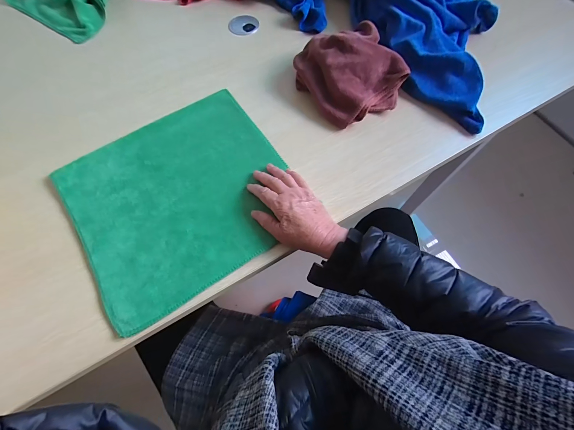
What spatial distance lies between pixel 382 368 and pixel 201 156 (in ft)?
1.328

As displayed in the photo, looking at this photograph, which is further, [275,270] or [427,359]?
[275,270]

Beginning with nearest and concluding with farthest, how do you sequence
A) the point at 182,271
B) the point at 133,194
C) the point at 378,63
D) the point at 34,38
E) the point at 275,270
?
the point at 182,271
the point at 133,194
the point at 378,63
the point at 34,38
the point at 275,270

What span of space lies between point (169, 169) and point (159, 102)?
18.7 cm

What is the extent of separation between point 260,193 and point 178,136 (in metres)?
0.202

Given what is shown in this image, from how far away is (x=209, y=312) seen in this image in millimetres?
528

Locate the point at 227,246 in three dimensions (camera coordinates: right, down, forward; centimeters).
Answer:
(-8.8, 4.6, 39.7)

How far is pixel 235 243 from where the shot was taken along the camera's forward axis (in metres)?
0.398

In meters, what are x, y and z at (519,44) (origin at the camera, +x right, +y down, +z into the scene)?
(0.494, -0.362, 0.576)

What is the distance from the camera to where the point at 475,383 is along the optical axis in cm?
15.8

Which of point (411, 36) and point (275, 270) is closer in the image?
point (411, 36)

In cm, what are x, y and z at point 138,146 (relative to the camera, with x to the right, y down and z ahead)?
(-26.2, -12.0, 47.6)

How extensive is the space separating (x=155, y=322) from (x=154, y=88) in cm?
46.7

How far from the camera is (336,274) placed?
37.3 centimetres

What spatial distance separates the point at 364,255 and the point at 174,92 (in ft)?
1.652

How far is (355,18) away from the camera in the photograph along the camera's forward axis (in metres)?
0.627

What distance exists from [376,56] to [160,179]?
0.431 meters

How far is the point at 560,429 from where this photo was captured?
12.6cm

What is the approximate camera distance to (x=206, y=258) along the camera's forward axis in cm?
38.8

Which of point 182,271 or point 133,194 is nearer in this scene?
point 182,271

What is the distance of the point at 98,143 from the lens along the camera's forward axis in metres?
0.509

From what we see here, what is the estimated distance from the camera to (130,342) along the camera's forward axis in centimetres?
34.9

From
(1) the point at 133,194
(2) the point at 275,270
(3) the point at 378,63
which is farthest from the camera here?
(2) the point at 275,270
